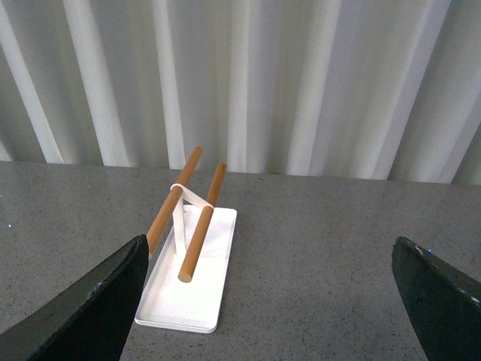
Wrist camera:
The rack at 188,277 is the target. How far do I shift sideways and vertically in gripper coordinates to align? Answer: 0.062 metres left, 0.166 metres down
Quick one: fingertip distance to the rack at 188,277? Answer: about 0.226 metres
